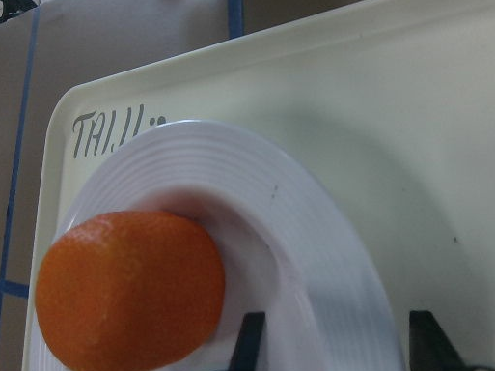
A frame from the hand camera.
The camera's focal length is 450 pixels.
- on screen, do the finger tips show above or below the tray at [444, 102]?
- below
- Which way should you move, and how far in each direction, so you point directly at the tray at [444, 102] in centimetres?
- right: 4.4 cm, then up: 8.4 cm
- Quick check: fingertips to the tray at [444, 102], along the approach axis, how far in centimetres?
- 2.9 cm
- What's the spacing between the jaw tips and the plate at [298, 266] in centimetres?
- 2.8 cm
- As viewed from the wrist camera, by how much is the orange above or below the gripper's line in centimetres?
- up: 1.3 cm
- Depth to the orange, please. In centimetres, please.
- 17.7 cm
